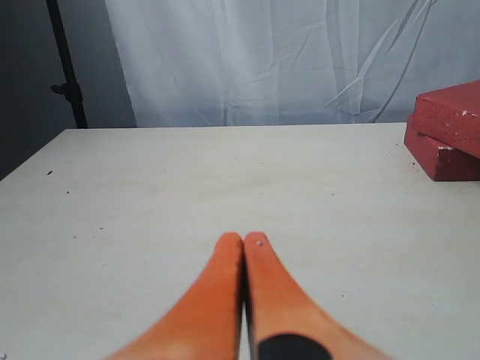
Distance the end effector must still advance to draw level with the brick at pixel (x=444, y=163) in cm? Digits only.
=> 34.7
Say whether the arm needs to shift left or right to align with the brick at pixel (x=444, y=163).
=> right
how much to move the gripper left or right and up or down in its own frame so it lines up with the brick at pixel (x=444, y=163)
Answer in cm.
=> 26.2 right and 9.6 down
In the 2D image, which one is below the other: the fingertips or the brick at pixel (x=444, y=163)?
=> the fingertips
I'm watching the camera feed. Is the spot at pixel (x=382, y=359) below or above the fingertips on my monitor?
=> below
